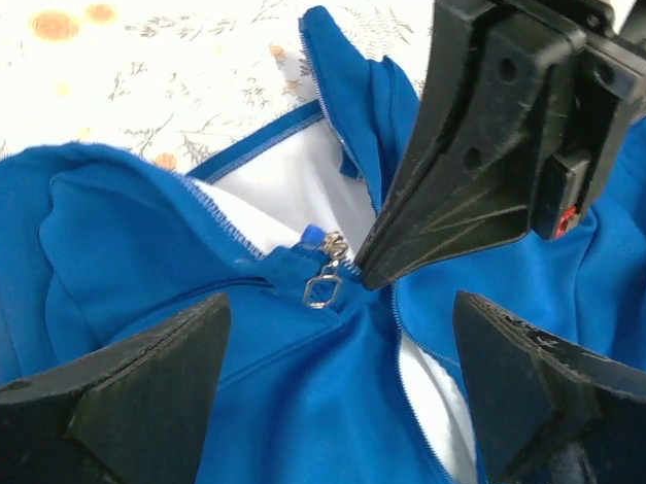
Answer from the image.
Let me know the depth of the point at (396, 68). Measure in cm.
38.9 cm
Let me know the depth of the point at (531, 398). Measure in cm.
8.3 cm
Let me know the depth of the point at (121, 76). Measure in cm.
39.8 cm
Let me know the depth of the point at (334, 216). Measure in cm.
39.2 cm
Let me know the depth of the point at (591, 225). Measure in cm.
40.2 cm
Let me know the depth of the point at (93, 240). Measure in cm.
29.2 cm
